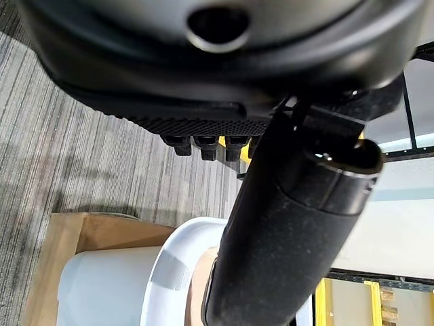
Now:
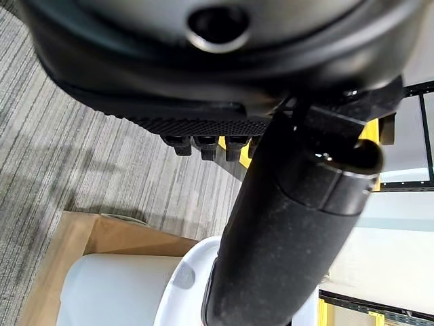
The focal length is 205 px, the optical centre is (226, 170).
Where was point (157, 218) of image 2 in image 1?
[149, 212]
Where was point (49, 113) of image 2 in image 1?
[23, 114]
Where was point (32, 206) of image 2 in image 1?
[18, 212]
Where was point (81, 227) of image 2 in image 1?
[70, 227]
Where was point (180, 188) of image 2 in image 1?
[169, 180]
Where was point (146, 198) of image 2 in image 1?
[136, 193]
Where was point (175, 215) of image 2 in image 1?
[167, 207]
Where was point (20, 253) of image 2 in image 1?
[13, 259]
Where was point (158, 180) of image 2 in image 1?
[146, 174]
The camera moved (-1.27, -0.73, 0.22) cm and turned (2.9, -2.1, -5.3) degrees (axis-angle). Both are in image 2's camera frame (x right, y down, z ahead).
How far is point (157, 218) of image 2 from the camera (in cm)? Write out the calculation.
Match in image 1: (149, 212)
Lens distortion: small
With the camera's turn undone = (149, 212) rotated by (-2.9, 2.1, 5.3) degrees = (153, 215)
Parallax in x = 153 - 157 = -4 px, too small to triangulate
Depth ≈ 64.7 cm
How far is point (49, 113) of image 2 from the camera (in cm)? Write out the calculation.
Match in image 1: (23, 114)
Lens distortion: small
With the camera's turn undone = (23, 114) rotated by (-2.9, 2.1, 5.3) degrees = (45, 109)
Parallax in x = 45 - 49 = -4 px, too small to triangulate
Depth ≈ 44.0 cm
